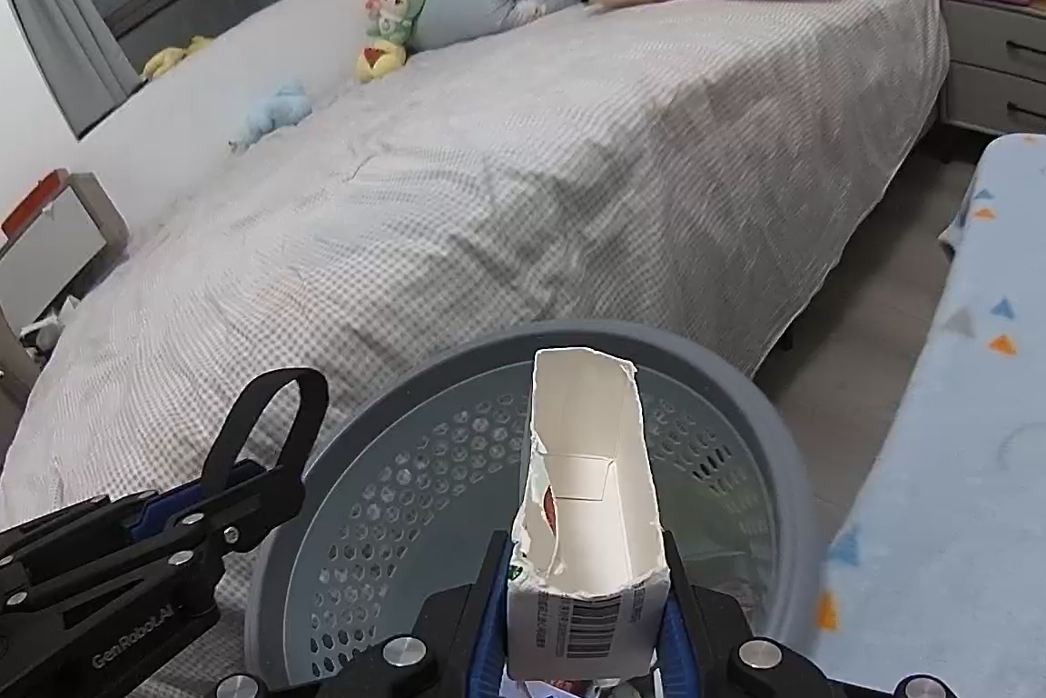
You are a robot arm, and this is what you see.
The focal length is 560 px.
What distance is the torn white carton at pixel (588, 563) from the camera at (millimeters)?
96 millimeters
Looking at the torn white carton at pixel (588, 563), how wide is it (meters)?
0.027 meters
